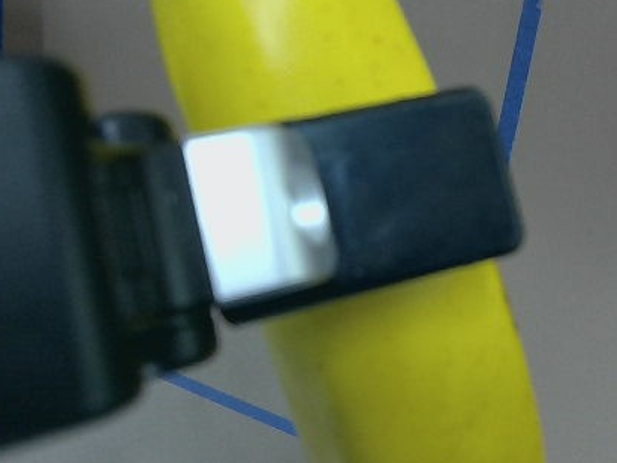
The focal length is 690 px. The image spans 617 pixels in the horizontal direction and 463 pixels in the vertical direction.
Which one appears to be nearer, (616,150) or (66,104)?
(66,104)

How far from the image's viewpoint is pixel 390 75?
9.9 centimetres

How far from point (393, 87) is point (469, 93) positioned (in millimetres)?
15

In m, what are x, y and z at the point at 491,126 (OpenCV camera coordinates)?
(0.024, -0.014, 0.088)

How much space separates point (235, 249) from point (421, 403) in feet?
0.126

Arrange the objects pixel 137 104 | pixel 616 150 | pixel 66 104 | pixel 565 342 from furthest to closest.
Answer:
pixel 137 104 → pixel 565 342 → pixel 616 150 → pixel 66 104

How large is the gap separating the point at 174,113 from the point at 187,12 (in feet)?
1.241

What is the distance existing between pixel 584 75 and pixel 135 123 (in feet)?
0.991

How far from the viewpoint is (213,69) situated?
10.1cm

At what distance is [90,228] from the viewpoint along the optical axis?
0.239ft

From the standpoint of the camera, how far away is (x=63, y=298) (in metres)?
0.070

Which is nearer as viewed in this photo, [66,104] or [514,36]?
[66,104]

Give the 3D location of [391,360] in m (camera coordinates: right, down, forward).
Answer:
(0.012, 0.018, 0.100)

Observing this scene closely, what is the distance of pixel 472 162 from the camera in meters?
0.087

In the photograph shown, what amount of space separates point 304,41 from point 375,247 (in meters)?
0.032

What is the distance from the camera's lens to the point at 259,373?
486 mm

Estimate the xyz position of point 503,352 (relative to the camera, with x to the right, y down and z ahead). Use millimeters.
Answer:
(30, 18, 104)

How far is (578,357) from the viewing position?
1.212 ft

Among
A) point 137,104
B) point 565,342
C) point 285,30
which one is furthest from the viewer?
point 137,104

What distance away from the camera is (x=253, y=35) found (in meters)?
0.097

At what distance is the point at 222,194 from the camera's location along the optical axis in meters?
0.083

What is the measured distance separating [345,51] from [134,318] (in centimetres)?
4.6

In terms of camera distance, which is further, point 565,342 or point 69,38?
point 69,38
